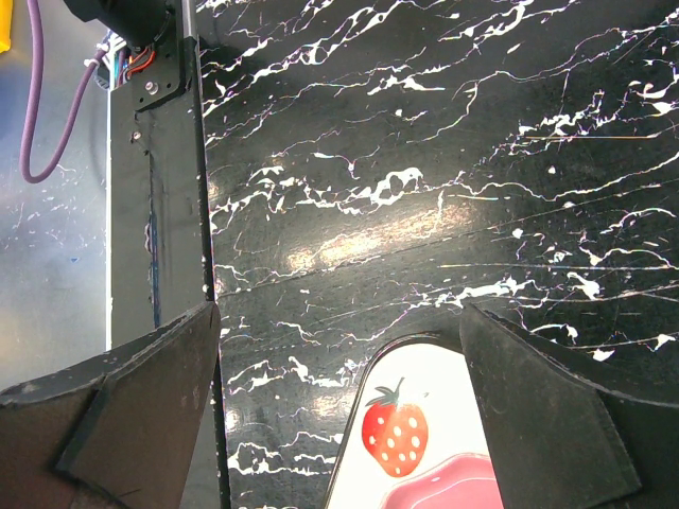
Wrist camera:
Give me the range from the camera to pixel (229, 129). Roughly is fine. -> 409 millimeters
Who's closer to the camera, pixel (566, 179) or pixel (383, 223)? -> Pixel (566, 179)
For the log: distance between pixel (383, 223) and pixel (292, 64)? Roughly is fine. -> 190 millimeters
closer to camera: pixel (23, 69) or pixel (619, 313)? -> Pixel (619, 313)
What is the depth value of pixel (420, 187)? Roughly is fine. -> 317 millimeters
What's the depth to pixel (292, 64)? Roughly is fine. -> 393 millimeters
Not the pixel distance, the real one: how far is pixel (23, 69) from pixel (420, 187)? Roughly is fine. -> 625 millimeters
How far from pixel (566, 179) is pixel (619, 313)? Roughly is fine. -> 92 millimeters
